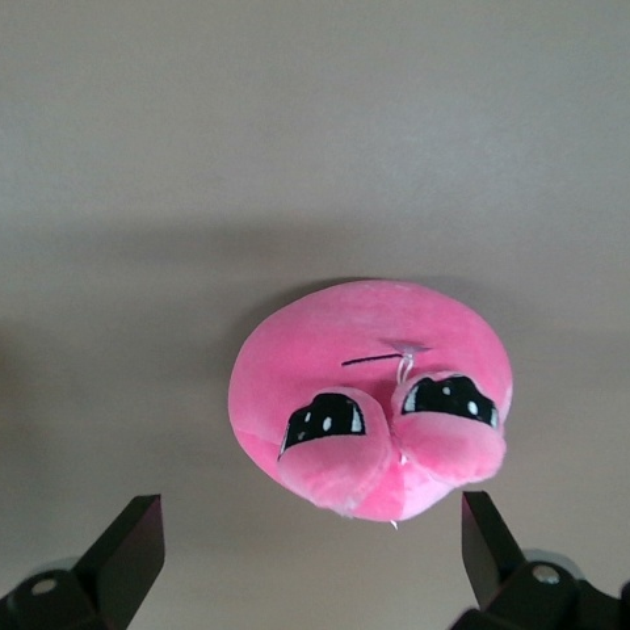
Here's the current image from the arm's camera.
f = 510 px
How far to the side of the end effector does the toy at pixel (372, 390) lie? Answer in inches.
Right by 1.0 inches.
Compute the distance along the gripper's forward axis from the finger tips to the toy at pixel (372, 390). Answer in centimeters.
11.2 centimeters.
